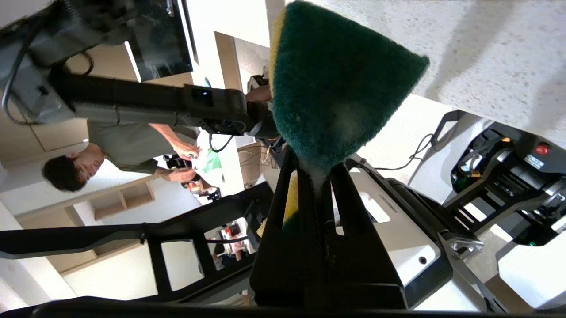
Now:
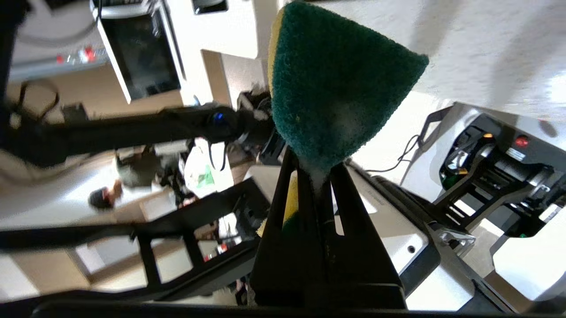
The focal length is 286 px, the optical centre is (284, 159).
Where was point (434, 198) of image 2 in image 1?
[443, 199]
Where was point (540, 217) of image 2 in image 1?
[552, 227]
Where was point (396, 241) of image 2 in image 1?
[408, 252]
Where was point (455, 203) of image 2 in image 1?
[465, 206]
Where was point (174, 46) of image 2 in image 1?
[187, 25]
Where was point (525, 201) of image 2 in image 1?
[538, 208]
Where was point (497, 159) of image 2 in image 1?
[513, 165]
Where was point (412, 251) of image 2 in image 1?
[423, 262]
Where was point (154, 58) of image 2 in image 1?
[166, 36]
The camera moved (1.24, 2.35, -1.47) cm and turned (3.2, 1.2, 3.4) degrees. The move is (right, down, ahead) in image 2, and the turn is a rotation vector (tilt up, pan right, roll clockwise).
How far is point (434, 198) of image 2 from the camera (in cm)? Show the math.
Match in image 1: (443, 199)
Lens distortion: small
Without the rotation = (443, 199) rotated by (-3.2, -1.2, -3.4) degrees = (439, 206)
Shift in y = 206 − 198 = 8 px, too small to triangulate
Depth by eye ≈ 110.1 cm
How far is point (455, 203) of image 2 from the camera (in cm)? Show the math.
Match in image 1: (465, 206)
Lens distortion: small
Without the rotation = (465, 206) rotated by (-3.2, -1.2, -3.4) degrees = (461, 211)
Shift in y = 211 − 203 = 8 px, too small to triangulate
Depth by eye ≈ 89.2 cm
